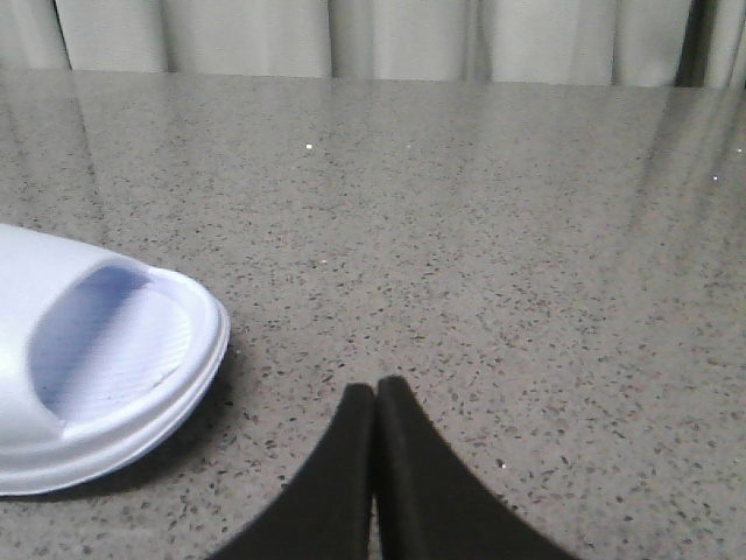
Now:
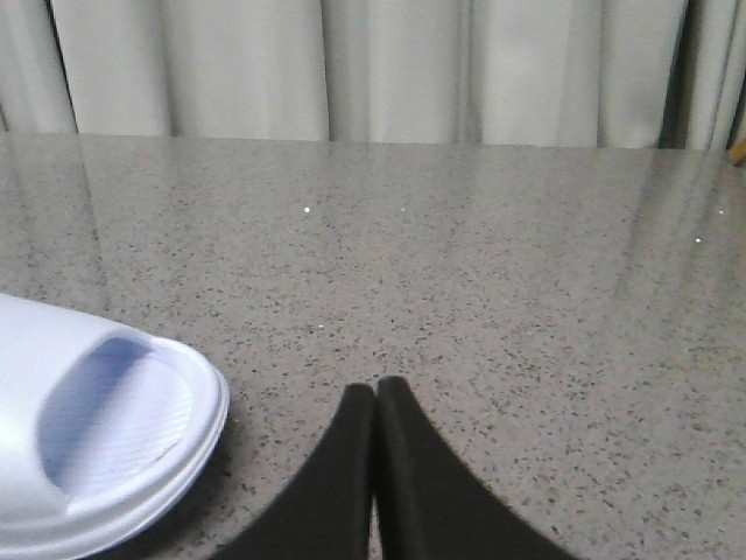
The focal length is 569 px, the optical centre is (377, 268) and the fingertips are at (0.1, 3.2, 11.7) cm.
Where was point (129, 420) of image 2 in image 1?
[127, 349]
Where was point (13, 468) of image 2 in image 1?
[4, 393]
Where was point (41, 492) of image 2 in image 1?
[35, 417]
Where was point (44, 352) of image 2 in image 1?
[36, 279]
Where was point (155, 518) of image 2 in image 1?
[154, 444]
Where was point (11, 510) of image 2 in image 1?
[4, 434]
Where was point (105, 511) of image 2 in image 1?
[102, 436]
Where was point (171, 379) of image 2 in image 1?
[170, 309]
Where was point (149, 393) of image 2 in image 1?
[147, 323]
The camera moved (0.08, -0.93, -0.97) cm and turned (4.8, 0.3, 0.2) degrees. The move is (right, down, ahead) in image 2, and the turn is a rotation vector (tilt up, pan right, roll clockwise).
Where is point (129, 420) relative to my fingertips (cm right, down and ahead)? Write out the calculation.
Same point in image 1: (127, 349)
Lens distortion: small
With the camera's turn undone = (127, 349) rotated by (-4.8, -0.3, -0.2) degrees = (120, 399)
Shift in y = 399 - 420 = -21 px
Pixels from centre = 399 - 268 = 131 px
Depth = (focal length · move down - pixels from centre · move ahead) / shift = (569 · (-0.93) - 131 · (-0.97)) / (-21) = (-529.17 - (-127.07)) / (-21) = -402.1 / (-21) = 19.1 cm
Right of the camera = (x - centre x) · depth / focal length = (129 - 377) · 19.1 / 569 = -8.3 cm
Down from the camera = (y - centre y) · depth / focal length = (420 - 268) · 19.1 / 569 = 5.1 cm
Offset = (right, down, depth) - fingertips = (-8.3, 5.1, 19.1) - (0.1, 3.2, 11.7) = (-8.4, 1.9, 7.4) cm
Between the fingers? no
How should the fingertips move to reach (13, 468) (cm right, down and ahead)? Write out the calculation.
Same point in image 1: (4, 393)
Lens distortion: small
With the camera's turn undone = (4, 393) rotated by (-4.8, -0.3, -0.2) degrees = (-8, 446)
Shift in y = 446 - 468 = -22 px
Pixels from centre = 446 - 268 = 178 px
Depth = (focal length · move down - pixels from centre · move ahead) / shift = (569 · (-0.93) - 178 · (-0.97)) / (-22) = (-529.17 - (-172.66)) / (-22) = -356.51 / (-22) = 16.2 cm
Right of the camera = (x - centre x) · depth / focal length = (13 - 377) · 16.2 / 569 = -10.4 cm
Down from the camera = (y - centre y) · depth / focal length = (468 - 268) · 16.2 / 569 = 5.7 cm
Offset = (right, down, depth) - fingertips = (-10.4, 5.7, 16.2) - (0.1, 3.2, 11.7) = (-10.5, 2.5, 4.5) cm
Between the fingers? no
